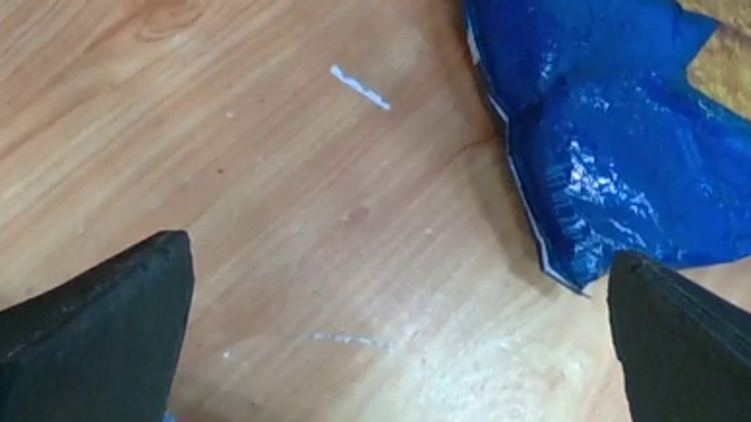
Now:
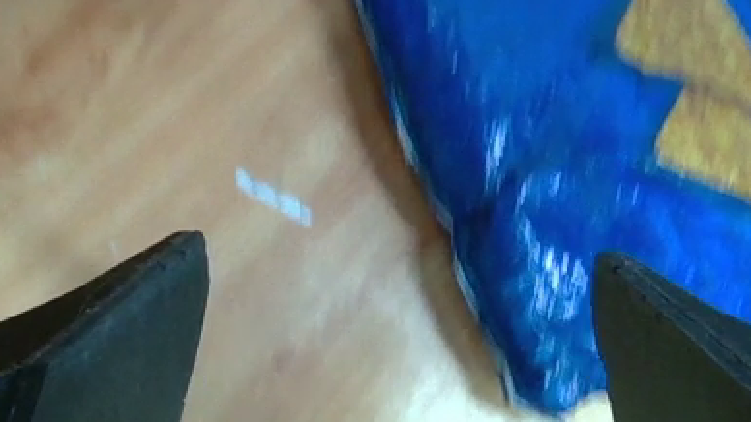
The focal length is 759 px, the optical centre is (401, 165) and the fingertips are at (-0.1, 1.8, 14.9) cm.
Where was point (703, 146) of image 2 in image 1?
[728, 82]
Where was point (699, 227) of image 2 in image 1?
[719, 148]
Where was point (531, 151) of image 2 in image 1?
[579, 66]
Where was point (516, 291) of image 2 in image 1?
[557, 174]
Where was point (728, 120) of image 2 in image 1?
out of view
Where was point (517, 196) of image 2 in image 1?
[564, 100]
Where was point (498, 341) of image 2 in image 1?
[538, 217]
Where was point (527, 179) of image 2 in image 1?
[574, 88]
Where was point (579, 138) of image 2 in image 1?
[622, 60]
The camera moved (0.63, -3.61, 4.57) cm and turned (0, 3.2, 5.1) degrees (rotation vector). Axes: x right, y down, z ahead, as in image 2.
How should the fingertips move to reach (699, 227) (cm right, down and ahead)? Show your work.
Same point in image 1: (719, 148)
Lens distortion: small
Without the rotation = (719, 148) rotated by (0, -3.2, -5.1) degrees = (668, 123)
Parallax in y = 123 − 227 = -104 px
Pixels from centre = 123 − 165 = -42 px
Depth = (focal length × move down − pixels from centre × move ahead) ÷ parallax = (759 × (-3.61) − (-42) × 4.57) ÷ (-104) = (-2739.99 − (-191.94)) ÷ (-104) = -2548.05 ÷ (-104) = 24.5 cm
Right of the camera = (x − centre x) × depth ÷ focal length = (699 − 401) × 24.5 ÷ 759 = 9.6 cm
Down from the camera = (y − centre y) × depth ÷ focal length = (227 − 165) × 24.5 ÷ 759 = 2.0 cm
Offset = (right, down, depth) − fingertips = (9.6, 2.0, 24.5) − (-0.1, 1.8, 14.9) = (9.7, 0.2, 9.6) cm
Is that point where the fingertips would close? no
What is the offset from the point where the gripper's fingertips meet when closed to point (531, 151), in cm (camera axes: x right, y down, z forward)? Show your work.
Same point in image 1: (579, 66)
Lens distortion: small
Without the rotation = (579, 66) rotated by (0, -3.2, -5.1) degrees = (526, 54)
Parallax in y = 54 − 151 = -97 px
Pixels from centre = 54 − 165 = -111 px
Depth = (focal length × move down − pixels from centre × move ahead) ÷ parallax = (759 × (-3.61) − (-111) × 4.57) ÷ (-97) = (-2739.99 − (-507.27)) ÷ (-97) = -2232.72 ÷ (-97) = 23.0 cm
Right of the camera = (x − centre x) × depth ÷ focal length = (531 − 401) × 23.0 ÷ 759 = 3.9 cm
Down from the camera = (y − centre y) × depth ÷ focal length = (151 − 165) × 23.0 ÷ 759 = -0.4 cm
Offset = (right, down, depth) − fingertips = (3.9, -0.4, 23.0) − (-0.1, 1.8, 14.9) = (4.0, -2.2, 8.1) cm
Is that point where the fingertips would close? no
